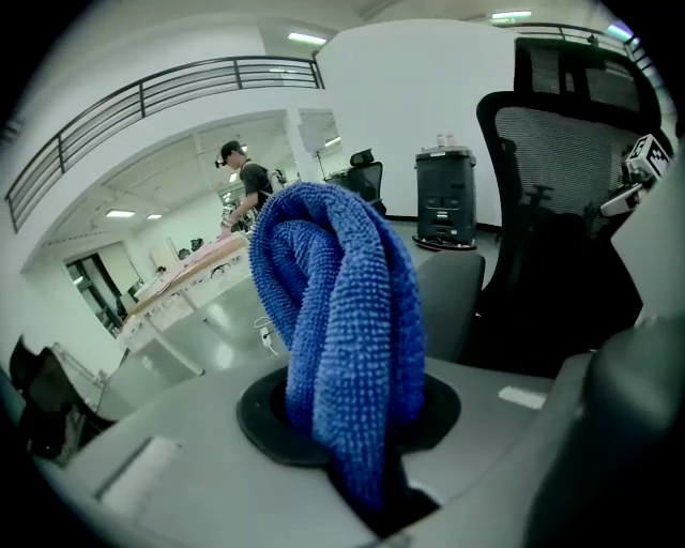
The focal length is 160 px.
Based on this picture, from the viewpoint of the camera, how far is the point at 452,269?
17.8cm

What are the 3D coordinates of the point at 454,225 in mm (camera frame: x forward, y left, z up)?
(1395, -1080, 434)

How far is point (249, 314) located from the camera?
151.7 cm

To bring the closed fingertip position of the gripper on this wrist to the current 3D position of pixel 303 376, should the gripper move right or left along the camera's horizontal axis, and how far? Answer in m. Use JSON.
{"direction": "left", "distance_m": 0.023}

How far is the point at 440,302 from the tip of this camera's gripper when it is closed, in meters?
0.09

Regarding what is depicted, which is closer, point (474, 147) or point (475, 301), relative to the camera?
point (475, 301)

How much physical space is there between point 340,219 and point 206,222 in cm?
674.9

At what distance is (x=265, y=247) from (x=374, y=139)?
3.05 metres

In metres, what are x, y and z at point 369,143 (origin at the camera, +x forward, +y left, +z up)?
(2.313, -0.413, 2.117)

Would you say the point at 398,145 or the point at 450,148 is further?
the point at 398,145

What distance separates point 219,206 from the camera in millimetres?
4796

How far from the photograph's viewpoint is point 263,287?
0.07 meters

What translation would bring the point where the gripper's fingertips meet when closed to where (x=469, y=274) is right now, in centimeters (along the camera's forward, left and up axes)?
(5.2, -13.7, 4.7)

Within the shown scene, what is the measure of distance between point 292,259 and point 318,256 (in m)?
0.01

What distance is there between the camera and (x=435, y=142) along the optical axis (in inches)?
63.63

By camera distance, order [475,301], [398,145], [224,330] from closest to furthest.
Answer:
[475,301] → [224,330] → [398,145]

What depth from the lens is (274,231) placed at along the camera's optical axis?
67mm

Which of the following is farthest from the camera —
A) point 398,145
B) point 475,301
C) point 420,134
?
point 398,145

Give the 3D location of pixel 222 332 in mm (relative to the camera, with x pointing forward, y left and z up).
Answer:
(1360, 1264, -652)

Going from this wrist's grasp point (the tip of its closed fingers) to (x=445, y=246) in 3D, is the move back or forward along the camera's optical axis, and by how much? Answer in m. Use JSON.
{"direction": "forward", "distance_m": 1.400}

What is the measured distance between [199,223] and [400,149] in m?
6.25

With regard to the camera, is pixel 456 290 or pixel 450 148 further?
pixel 450 148

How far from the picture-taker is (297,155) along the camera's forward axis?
2327mm

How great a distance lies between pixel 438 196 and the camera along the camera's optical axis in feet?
4.45

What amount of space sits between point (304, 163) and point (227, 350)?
8.956 ft

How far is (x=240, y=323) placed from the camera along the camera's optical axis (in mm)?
1418

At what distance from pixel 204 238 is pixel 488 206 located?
7.30m
